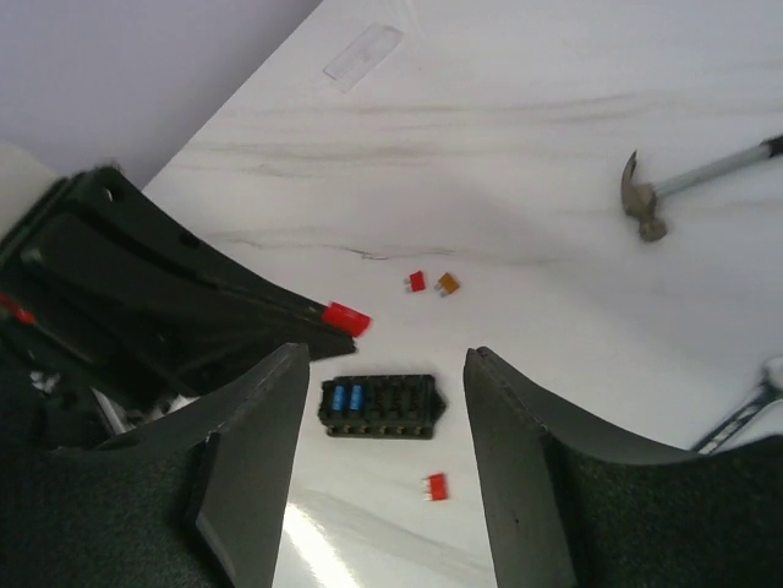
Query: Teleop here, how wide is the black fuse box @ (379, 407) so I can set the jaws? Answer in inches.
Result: Best guess: 1.9 inches.
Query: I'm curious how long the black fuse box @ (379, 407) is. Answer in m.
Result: About 0.104 metres.
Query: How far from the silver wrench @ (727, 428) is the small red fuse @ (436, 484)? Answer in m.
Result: 0.205 metres or so.
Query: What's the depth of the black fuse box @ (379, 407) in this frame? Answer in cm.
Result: Around 38.4 centimetres.
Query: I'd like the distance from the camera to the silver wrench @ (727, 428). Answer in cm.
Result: Close to 31.6 centimetres.
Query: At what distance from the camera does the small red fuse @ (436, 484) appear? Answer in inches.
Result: It's roughly 14.5 inches from the lens.
